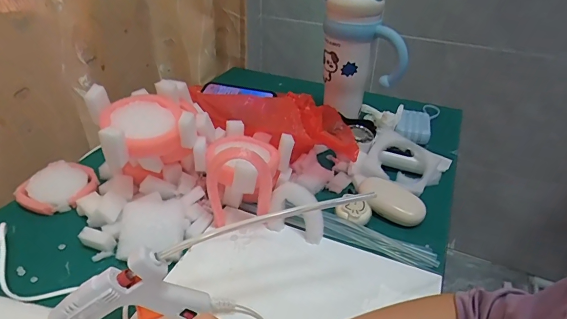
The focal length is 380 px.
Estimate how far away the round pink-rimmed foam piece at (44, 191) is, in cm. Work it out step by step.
Edge pixels: (27, 209), (89, 167)
Real span ≈ 11.2 cm
Span in the image = √((89 − 27)² + (209 − 167)²) = 75 px
Distance = focal length × real span ÷ span in the image = 380 × 11.2 ÷ 75 = 56.7 cm
